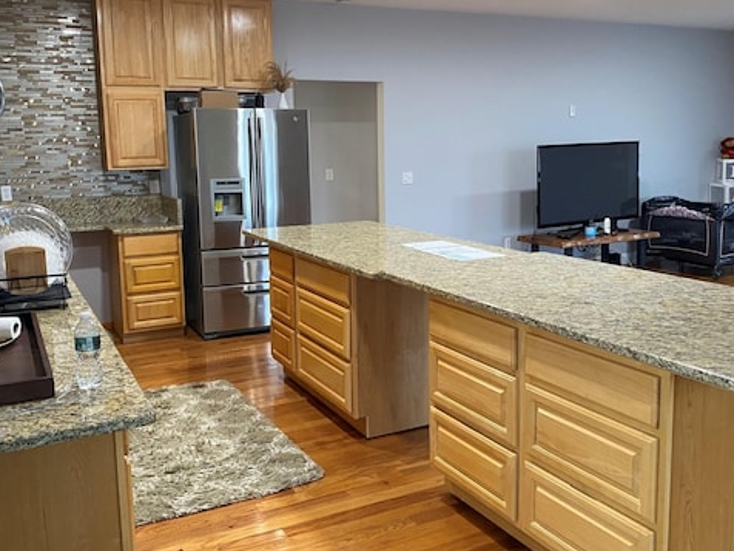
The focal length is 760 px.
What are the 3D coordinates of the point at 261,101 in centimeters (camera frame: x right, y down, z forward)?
(-77, -127, 548)

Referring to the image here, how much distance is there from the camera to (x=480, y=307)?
2.34 m

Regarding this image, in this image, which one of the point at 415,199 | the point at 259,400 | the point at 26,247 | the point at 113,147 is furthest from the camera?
the point at 415,199

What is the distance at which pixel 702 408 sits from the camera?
185 centimetres

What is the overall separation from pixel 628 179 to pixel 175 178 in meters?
4.30

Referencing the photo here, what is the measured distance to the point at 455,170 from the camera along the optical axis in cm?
678

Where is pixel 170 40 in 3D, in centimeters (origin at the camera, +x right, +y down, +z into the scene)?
(-135, -162, 519)

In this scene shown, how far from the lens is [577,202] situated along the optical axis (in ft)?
23.0

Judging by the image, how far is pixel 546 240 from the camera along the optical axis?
6.78m

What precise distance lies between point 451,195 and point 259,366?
287 centimetres

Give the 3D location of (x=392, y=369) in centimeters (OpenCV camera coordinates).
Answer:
(12, 43, 346)

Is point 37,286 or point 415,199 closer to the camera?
point 37,286

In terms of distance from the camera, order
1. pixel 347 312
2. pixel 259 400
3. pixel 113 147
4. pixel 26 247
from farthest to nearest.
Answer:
pixel 113 147, pixel 259 400, pixel 347 312, pixel 26 247

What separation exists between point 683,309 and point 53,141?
4439 mm

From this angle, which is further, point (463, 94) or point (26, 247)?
point (463, 94)

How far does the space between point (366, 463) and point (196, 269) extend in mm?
2551

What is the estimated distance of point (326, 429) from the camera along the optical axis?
11.9 feet

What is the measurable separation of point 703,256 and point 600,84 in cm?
193

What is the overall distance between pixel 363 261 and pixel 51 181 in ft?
10.1

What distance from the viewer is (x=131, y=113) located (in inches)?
204

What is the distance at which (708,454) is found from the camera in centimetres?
189

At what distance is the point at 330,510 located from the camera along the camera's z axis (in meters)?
2.85

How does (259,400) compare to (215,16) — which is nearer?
(259,400)
